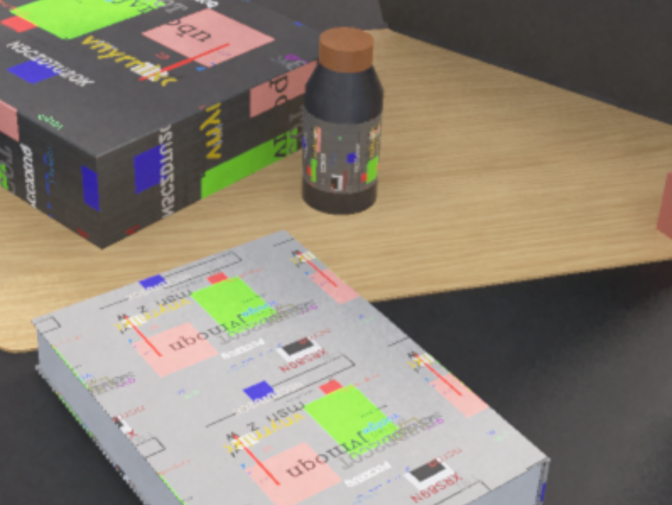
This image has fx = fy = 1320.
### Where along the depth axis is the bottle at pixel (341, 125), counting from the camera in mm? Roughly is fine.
roughly 729 mm

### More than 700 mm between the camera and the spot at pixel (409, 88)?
yes

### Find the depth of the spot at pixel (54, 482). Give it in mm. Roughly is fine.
roughly 589 mm

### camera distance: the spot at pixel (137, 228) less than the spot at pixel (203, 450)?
no

